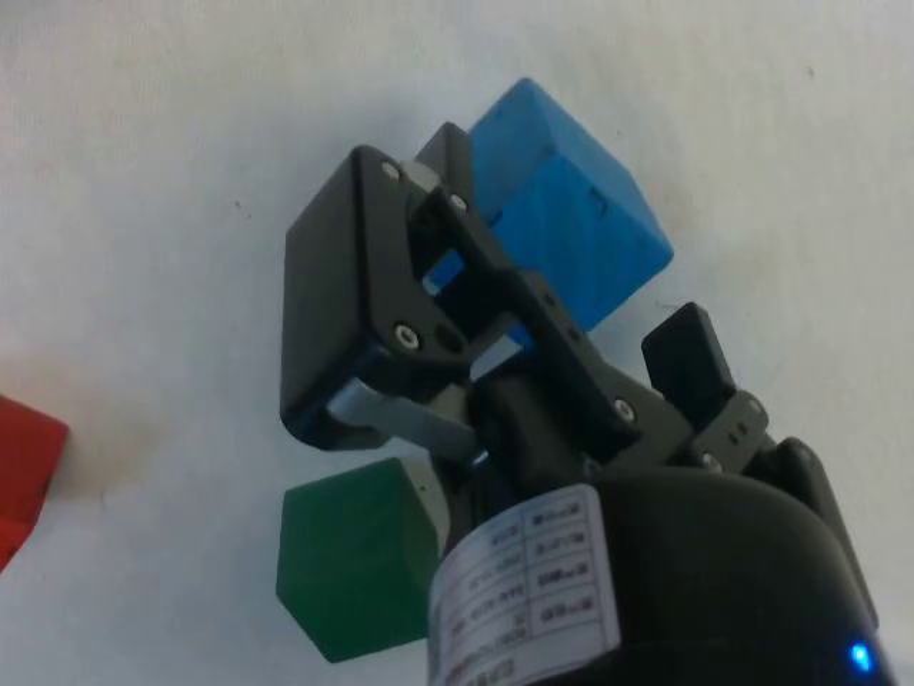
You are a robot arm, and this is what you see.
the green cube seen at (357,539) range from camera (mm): 316
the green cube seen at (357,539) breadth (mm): 65
